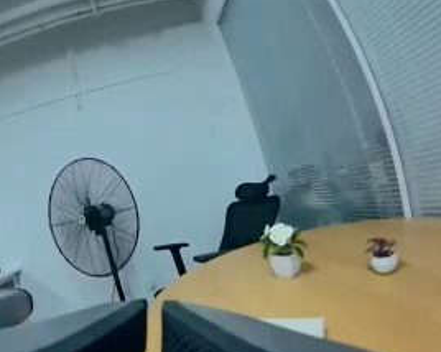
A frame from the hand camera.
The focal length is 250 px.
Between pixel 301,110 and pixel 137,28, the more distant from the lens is pixel 137,28.
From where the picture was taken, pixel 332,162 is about 1.29 m away.
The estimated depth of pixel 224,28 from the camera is 1.95 m.
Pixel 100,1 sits 1.65 m from the camera.
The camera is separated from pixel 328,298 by 0.52 m.
